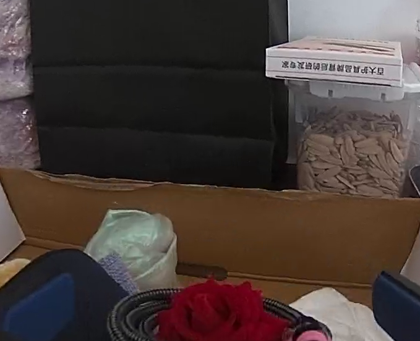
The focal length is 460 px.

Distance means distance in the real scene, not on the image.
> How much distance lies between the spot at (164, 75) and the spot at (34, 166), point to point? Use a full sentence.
The distance separating the spot at (164, 75) and the spot at (34, 166) is roughly 8.4 in.
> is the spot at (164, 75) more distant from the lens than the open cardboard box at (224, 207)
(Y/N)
Y
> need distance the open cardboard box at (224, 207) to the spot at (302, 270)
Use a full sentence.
A straight line from the open cardboard box at (224, 207) to the spot at (302, 270) would be 2.7 in long.
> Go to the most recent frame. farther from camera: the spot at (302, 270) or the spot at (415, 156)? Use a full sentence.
Measured from the camera, the farther of the spot at (302, 270) and the spot at (415, 156) is the spot at (415, 156).
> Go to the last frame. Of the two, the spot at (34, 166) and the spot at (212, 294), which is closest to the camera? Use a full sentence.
Depth-wise, of the spot at (34, 166) and the spot at (212, 294), the nearer is the spot at (212, 294).
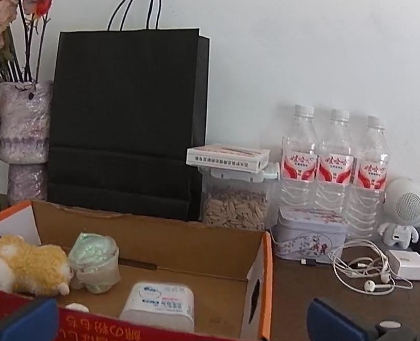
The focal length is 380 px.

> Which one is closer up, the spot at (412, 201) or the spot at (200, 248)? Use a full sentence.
Between the spot at (412, 201) and the spot at (200, 248), the one more in the foreground is the spot at (200, 248).
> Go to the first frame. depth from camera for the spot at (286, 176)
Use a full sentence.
In camera coordinates, the spot at (286, 176) has a depth of 17.1 in.
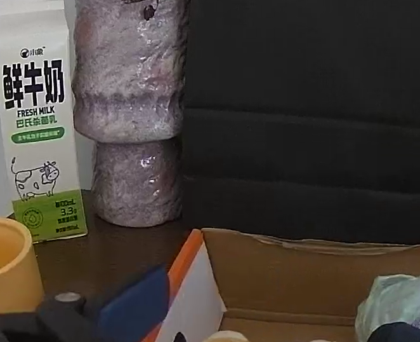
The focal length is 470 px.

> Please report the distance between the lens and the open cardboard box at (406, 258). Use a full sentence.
The open cardboard box at (406, 258) sits 11.6 in from the camera.
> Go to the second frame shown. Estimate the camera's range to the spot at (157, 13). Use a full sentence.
The estimated depth of the spot at (157, 13) from the camera is 26.0 in.
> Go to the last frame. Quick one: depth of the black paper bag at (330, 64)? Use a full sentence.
The black paper bag at (330, 64) appears at a camera distance of 15.6 in.
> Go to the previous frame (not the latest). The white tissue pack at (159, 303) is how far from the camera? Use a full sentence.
The white tissue pack at (159, 303) lies at roughly 12.8 in from the camera.
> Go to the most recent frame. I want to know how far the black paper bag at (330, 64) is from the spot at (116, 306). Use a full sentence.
The black paper bag at (330, 64) and the spot at (116, 306) are 13.3 in apart.
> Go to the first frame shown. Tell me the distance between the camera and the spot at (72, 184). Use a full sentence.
The depth at the spot at (72, 184) is 13.0 in.
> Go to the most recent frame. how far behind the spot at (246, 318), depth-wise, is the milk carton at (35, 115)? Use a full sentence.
Along the optical axis, the milk carton at (35, 115) lies beyond the spot at (246, 318) by 3.3 in.
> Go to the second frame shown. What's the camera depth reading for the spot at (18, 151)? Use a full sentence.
The depth at the spot at (18, 151) is 24.3 in.
